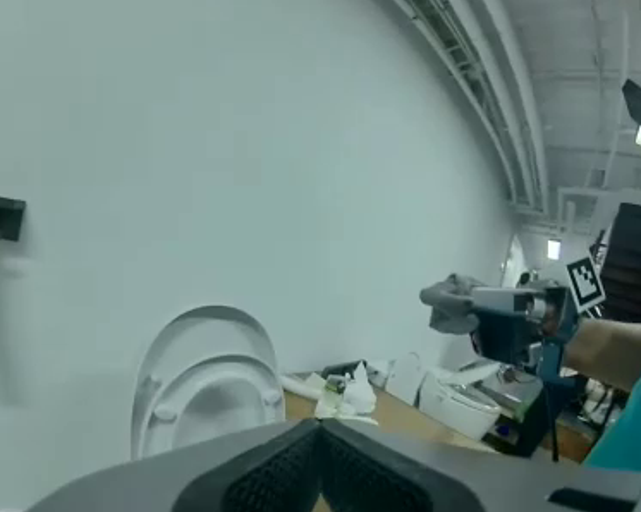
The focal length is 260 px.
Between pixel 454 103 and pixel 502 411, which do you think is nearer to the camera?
pixel 454 103

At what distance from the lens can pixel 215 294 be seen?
754 mm

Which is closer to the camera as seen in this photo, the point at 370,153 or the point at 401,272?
the point at 370,153

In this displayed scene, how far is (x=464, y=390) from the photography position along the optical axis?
1.775 m

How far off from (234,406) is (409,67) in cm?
171.5

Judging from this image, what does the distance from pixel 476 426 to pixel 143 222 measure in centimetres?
227.8

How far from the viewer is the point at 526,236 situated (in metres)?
3.656

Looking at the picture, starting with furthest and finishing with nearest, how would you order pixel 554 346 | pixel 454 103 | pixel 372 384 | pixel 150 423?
pixel 454 103, pixel 372 384, pixel 150 423, pixel 554 346

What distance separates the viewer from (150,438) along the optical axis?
34.8 centimetres

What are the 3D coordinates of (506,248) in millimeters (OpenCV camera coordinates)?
(2483, -163, 3091)

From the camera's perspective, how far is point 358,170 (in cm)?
108.6

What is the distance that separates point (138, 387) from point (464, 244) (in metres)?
2.242

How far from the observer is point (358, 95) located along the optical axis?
1036mm

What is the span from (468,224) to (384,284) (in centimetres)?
118.4

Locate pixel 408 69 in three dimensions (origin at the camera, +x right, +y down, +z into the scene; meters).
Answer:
(0.465, -1.016, 1.242)

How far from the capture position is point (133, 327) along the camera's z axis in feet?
1.977

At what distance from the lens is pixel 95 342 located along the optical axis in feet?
1.759

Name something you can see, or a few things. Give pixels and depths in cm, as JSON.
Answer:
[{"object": "cloth", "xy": [452, 298], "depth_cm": 27.2}]
